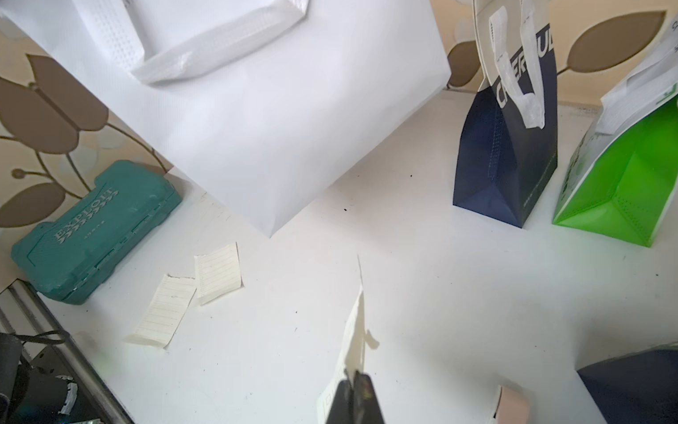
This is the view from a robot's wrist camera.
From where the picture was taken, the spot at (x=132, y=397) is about 38.8 centimeters away.
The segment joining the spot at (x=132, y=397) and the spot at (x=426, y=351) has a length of 38.3 centimeters.
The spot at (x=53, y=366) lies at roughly 43.4 centimeters from the camera.
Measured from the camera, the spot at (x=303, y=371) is 35.2 centimeters away.
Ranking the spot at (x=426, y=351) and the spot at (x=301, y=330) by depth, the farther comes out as the spot at (x=301, y=330).
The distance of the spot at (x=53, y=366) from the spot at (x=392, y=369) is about 48.5 centimeters.
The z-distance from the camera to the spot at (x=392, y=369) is 32.9 centimeters.
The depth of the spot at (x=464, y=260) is 38.7 centimeters.
